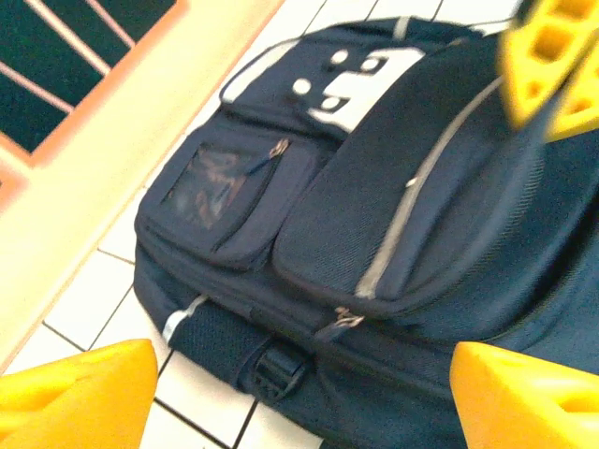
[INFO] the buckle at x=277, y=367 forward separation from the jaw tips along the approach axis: 0.108 m.
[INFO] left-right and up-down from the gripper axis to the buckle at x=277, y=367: 0.015 m left, 0.119 m down.
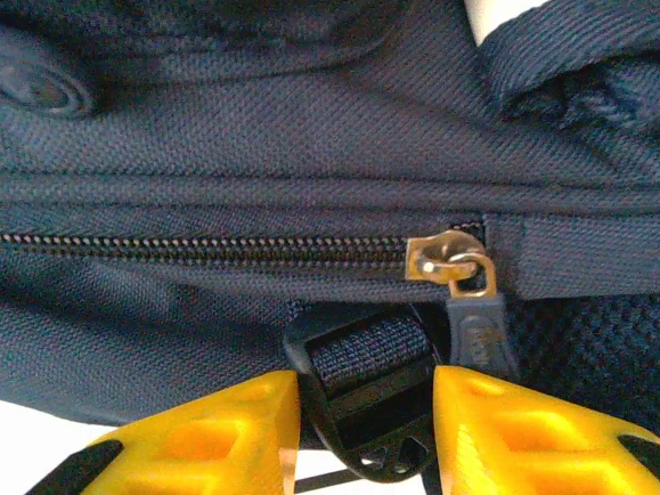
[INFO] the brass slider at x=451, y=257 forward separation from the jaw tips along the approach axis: 0.011 m.
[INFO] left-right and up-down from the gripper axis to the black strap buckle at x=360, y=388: 0.001 m left, 0.002 m up.
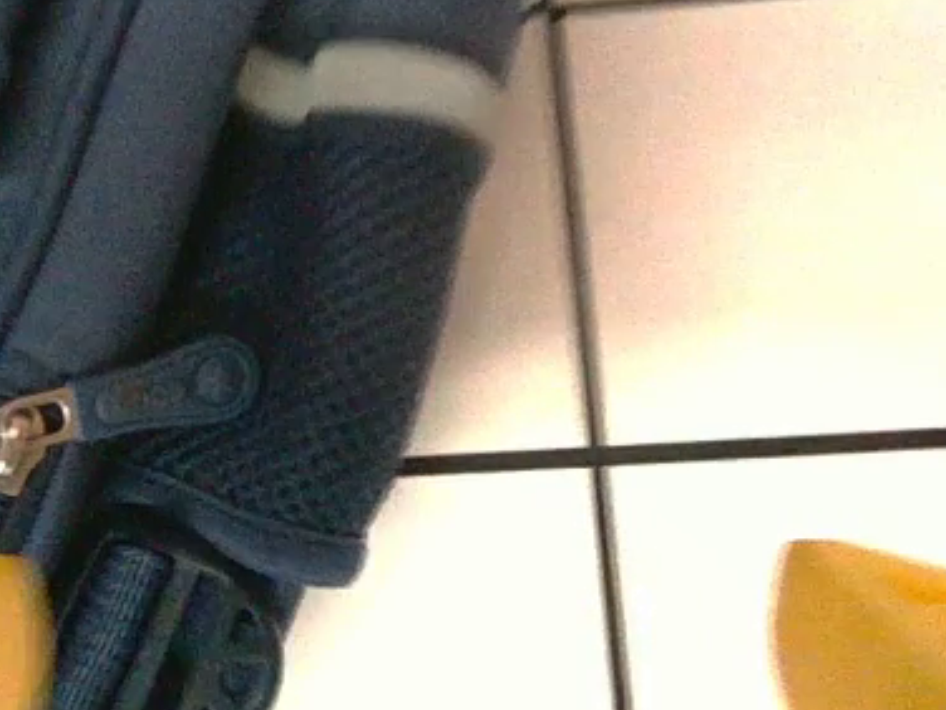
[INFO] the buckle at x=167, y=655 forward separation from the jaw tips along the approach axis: 0.036 m.
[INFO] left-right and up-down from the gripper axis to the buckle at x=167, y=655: 0.033 m left, 0.050 m down.
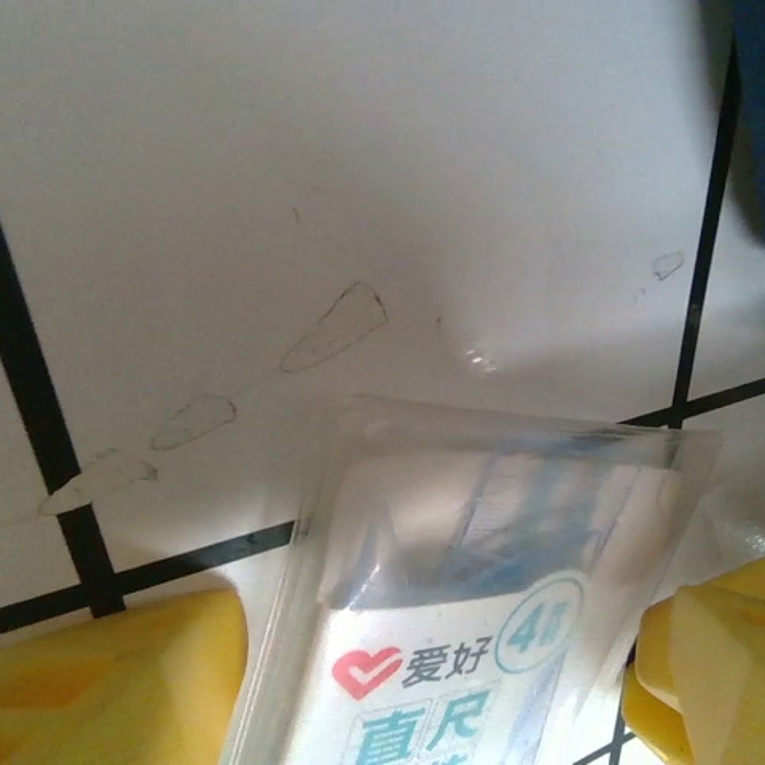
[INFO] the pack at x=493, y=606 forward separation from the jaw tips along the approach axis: 0.009 m.
